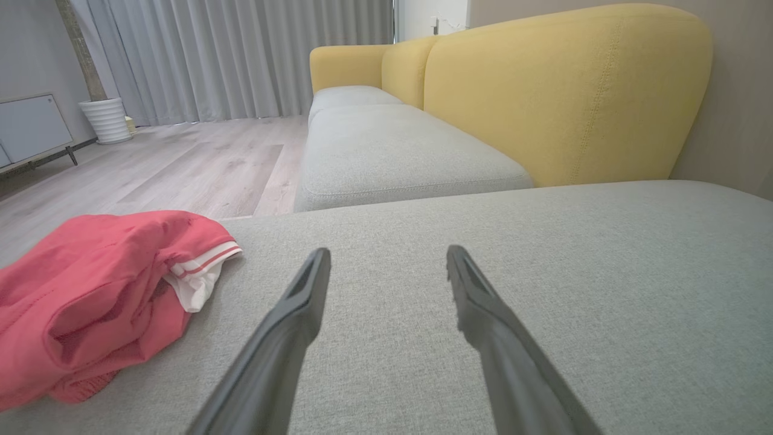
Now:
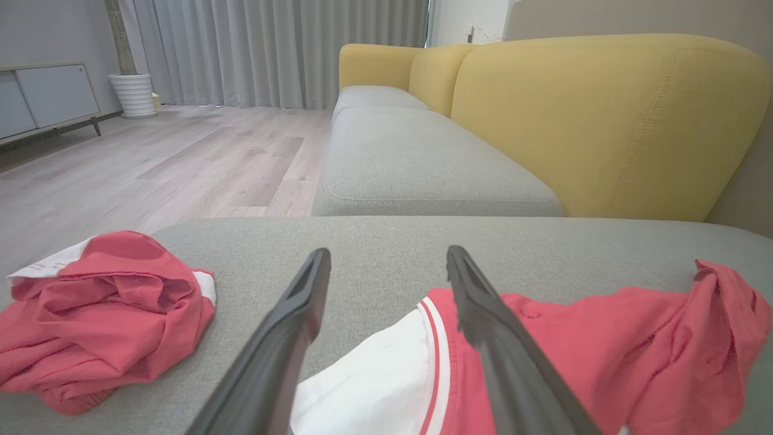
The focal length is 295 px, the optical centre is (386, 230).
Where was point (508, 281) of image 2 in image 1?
[473, 246]
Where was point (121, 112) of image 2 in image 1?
[95, 139]
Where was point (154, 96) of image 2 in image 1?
[128, 120]
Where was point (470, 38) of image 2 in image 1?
[435, 30]
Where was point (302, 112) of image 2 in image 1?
[279, 120]
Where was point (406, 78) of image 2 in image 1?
[377, 75]
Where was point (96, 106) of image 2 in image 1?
[70, 135]
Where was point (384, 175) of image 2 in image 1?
[358, 168]
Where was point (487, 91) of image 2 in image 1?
[454, 79]
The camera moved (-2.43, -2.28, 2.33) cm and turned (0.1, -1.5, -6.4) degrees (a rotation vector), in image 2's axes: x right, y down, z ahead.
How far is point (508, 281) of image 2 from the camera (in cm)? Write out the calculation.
Same point in image 1: (473, 246)
Lens distortion: small
Without the rotation = (473, 246) rotated by (-0.1, 1.5, 6.4) degrees = (479, 257)
Shift in x = 479 − 508 = -29 px
Pixels from centre = 479 − 386 = 93 px
Depth = (focal length × move right − pixels from centre × move ahead) / shift = (295 × (-2.43) − 93 × 2.33) / (-29) = (-716.85 − 216.69) / (-29) = -933.54 / (-29) = 32.2 cm
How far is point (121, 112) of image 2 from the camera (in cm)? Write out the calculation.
Same point in image 1: (95, 139)
Lens distortion: too large to triangulate
Depth ≈ 268.2 cm
